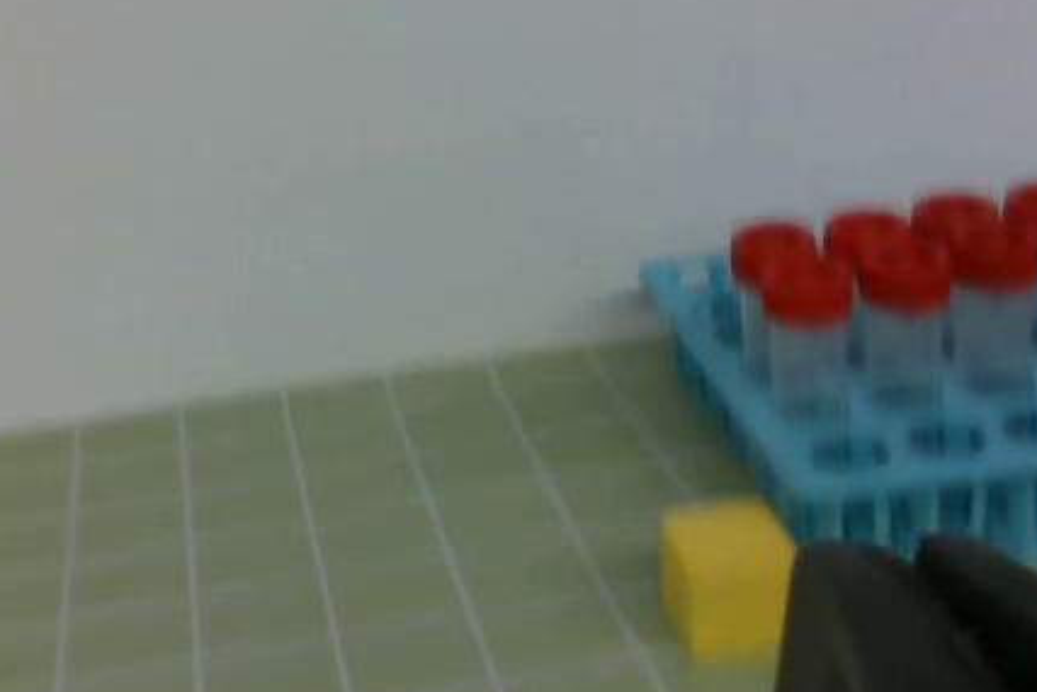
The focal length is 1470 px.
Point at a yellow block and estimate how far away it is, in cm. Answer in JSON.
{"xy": [727, 576], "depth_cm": 51.0}
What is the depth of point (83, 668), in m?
0.561
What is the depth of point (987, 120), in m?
0.685
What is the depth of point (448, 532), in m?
0.627
